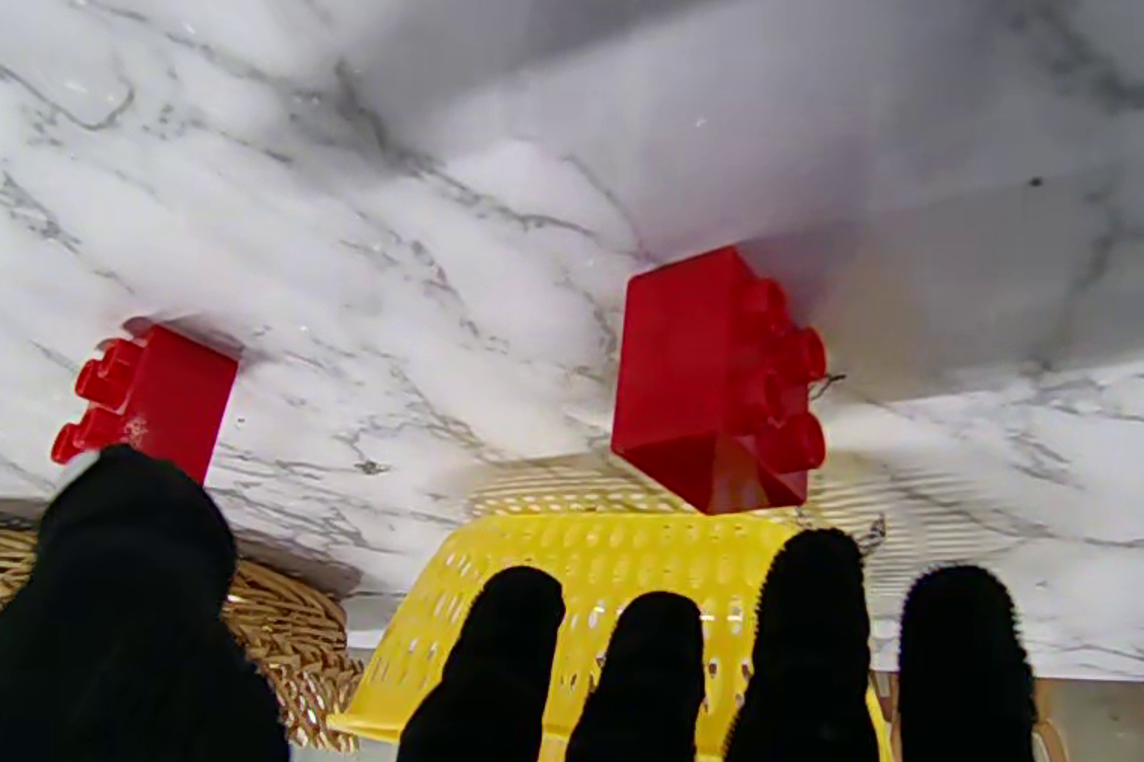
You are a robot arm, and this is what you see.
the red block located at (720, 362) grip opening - 0.033 m.
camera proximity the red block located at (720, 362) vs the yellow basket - The red block.
